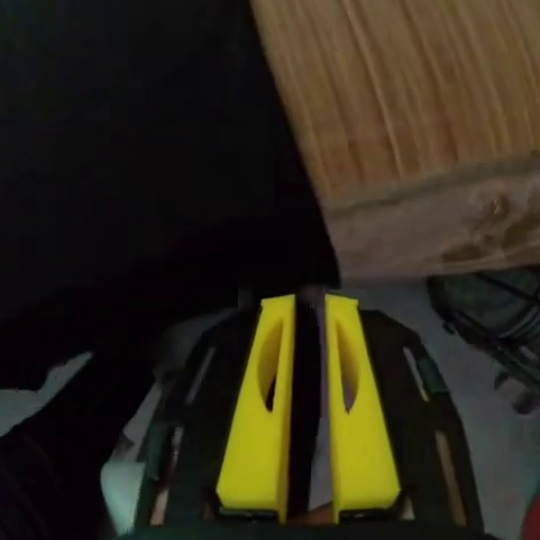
the spot at pixel x=409, y=53 depth value: 8.9 in
the spot at pixel x=347, y=77 camera range: 9.5 in
camera distance difference the spot at pixel x=460, y=302 vs the spot at pixel x=261, y=158: 24.0 in
